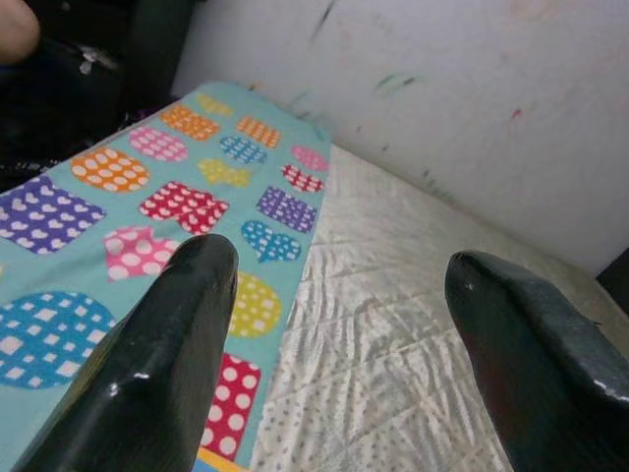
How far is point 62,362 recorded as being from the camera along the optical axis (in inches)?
16.48

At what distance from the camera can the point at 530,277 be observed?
77 mm

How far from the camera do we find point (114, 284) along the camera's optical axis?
527 millimetres

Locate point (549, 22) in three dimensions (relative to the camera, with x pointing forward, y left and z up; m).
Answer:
(1.194, -0.697, 0.649)

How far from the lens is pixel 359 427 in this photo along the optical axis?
1.752 ft

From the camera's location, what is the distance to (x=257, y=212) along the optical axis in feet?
2.697

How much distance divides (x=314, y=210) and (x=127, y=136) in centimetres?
43.1

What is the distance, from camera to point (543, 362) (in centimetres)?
6.2

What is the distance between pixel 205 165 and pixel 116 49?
45.0 centimetres

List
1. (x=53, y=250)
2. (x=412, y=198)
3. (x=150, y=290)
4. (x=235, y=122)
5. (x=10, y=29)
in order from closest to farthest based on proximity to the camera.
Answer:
(x=150, y=290) → (x=53, y=250) → (x=10, y=29) → (x=235, y=122) → (x=412, y=198)

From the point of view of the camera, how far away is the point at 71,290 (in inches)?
19.24

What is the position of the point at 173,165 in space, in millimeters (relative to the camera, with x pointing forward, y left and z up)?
(810, 298, 145)

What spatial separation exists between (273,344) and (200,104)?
2.532 ft

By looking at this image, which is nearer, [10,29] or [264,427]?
[264,427]

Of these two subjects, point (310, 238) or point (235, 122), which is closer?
point (310, 238)

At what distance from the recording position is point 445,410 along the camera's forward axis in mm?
634

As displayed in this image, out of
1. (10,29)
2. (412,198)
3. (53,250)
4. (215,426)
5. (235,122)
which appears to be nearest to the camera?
(215,426)

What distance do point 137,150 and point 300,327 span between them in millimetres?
485

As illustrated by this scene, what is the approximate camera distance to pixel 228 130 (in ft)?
3.450

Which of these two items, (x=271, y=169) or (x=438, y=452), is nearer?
(x=438, y=452)

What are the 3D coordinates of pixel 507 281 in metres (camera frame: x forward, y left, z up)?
(0.076, -0.036, -0.009)

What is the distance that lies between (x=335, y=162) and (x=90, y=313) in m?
0.908

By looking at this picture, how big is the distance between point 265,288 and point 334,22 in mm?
980
